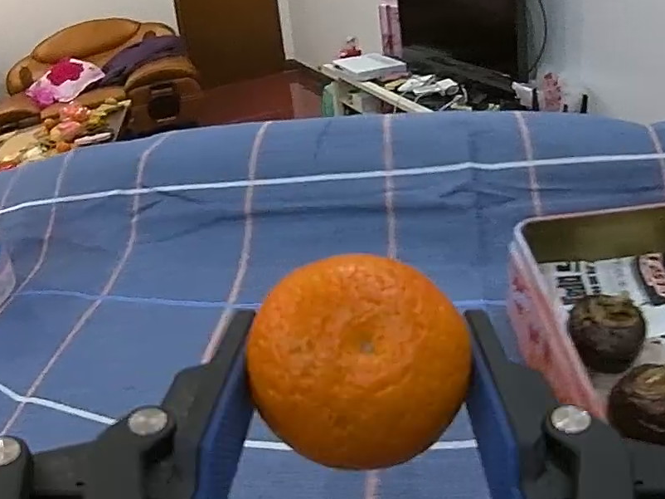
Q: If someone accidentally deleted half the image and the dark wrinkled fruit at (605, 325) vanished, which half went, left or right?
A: right
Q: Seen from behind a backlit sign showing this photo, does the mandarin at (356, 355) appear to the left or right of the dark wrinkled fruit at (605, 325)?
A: right
